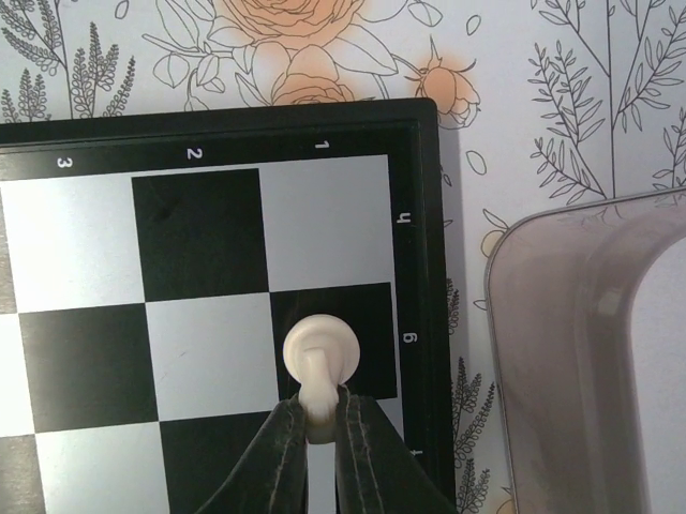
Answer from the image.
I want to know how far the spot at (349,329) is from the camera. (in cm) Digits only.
11.5

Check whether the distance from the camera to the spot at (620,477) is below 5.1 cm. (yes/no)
No

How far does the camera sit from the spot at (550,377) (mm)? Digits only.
114

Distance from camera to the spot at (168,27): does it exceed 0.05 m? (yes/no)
Yes

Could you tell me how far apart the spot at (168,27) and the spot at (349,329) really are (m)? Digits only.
0.095

